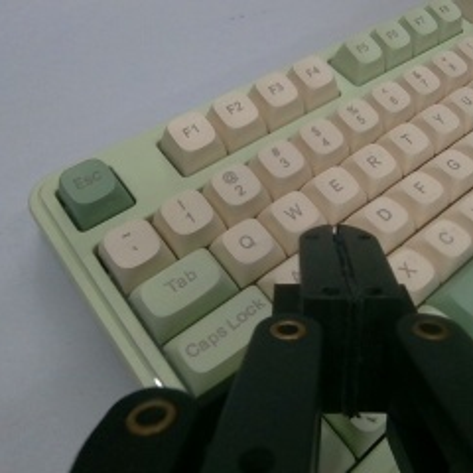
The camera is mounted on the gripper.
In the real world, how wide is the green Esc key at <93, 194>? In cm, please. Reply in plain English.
About 1.7cm.
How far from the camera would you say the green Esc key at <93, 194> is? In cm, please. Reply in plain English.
13.2cm.
